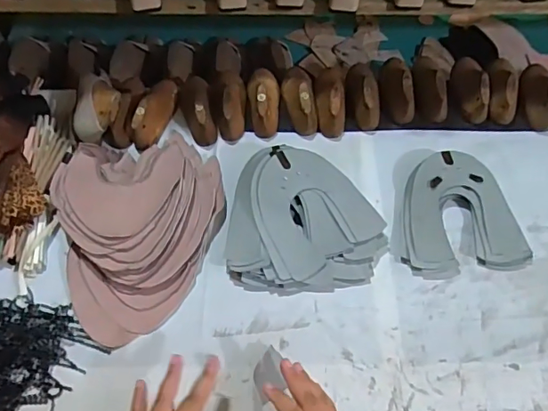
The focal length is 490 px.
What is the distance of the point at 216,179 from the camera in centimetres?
72.6

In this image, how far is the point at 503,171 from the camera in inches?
29.11

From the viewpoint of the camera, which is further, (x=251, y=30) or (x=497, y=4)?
(x=251, y=30)

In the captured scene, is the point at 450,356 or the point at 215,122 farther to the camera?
the point at 215,122

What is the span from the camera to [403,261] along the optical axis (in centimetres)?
67.0

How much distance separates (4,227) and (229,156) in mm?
327

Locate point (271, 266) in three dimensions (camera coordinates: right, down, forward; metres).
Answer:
(-0.003, 0.078, 0.632)

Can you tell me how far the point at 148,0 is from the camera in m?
0.754

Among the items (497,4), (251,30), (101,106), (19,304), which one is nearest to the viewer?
(19,304)

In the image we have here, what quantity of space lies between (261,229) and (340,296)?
5.31 inches

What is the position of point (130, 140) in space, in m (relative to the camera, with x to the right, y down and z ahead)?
(-0.225, -0.102, 0.774)

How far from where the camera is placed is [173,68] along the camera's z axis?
2.935ft

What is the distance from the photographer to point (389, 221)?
70.2 centimetres

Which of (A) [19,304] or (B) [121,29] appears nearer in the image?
(A) [19,304]

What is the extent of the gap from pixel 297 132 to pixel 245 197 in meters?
0.168

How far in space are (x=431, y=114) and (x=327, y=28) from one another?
1.408ft

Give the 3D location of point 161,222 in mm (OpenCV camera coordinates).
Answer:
(-148, 23, 651)

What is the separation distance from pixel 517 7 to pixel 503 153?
0.243 m

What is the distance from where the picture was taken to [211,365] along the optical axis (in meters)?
0.527

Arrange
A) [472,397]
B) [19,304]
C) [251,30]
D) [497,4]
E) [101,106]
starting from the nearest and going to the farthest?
[472,397], [19,304], [101,106], [497,4], [251,30]

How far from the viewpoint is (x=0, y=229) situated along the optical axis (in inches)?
25.79

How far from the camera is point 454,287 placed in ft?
2.136

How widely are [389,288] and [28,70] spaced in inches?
29.96
